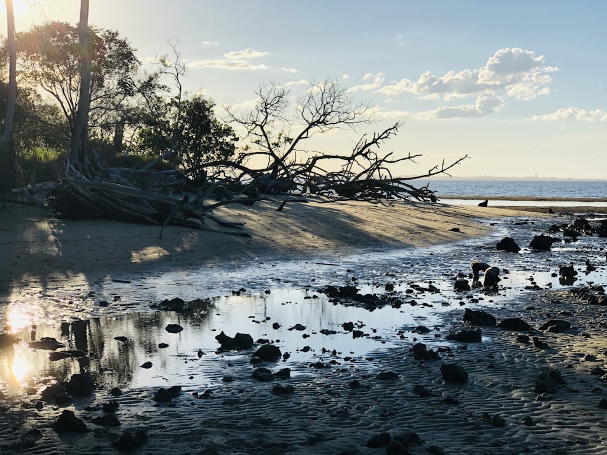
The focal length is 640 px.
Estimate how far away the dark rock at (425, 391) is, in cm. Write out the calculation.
Edges: (414, 385), (433, 396)
True size ~ 18.2 cm
Size in pixels = sqrt((433 - 414)**2 + (396 - 385)**2) = 22 px
Depth = focal length * true size / size in pixels = 640 * 18.2 / 22 = 529.5 cm
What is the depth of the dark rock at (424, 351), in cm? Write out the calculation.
Edges: (414, 344), (438, 359)
True size ~ 28.1 cm
Size in pixels = sqrt((438 - 414)**2 + (359 - 344)**2) = 28 px
Depth = focal length * true size / size in pixels = 640 * 28.1 / 28 = 642.3 cm
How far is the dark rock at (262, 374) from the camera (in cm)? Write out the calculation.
Edges: (251, 375), (273, 375)
True size ~ 19.8 cm
Size in pixels = 273 - 251 = 22 px
Depth = focal length * true size / size in pixels = 640 * 19.8 / 22 = 576.0 cm
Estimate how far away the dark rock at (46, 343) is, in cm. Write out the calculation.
Edges: (28, 342), (65, 345)
True size ~ 37.7 cm
Size in pixels = sqrt((65 - 28)**2 + (345 - 342)**2) = 37 px
Depth = focal length * true size / size in pixels = 640 * 37.7 / 37 = 652.1 cm
